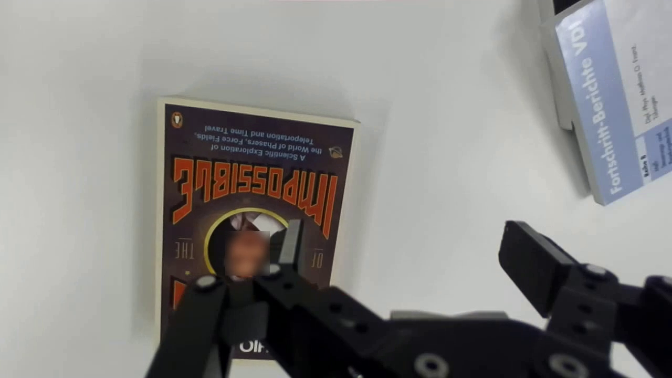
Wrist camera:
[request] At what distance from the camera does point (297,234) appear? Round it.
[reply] Roughly 6 in.
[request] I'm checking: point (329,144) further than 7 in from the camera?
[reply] Yes.
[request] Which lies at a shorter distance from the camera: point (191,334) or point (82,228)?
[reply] Point (191,334).
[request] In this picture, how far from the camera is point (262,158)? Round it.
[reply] Roughly 10 in.
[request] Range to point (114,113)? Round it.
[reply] Roughly 9 in.
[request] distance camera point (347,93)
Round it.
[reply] Roughly 10 in.
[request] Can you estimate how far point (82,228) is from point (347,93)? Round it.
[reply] Roughly 8 in.
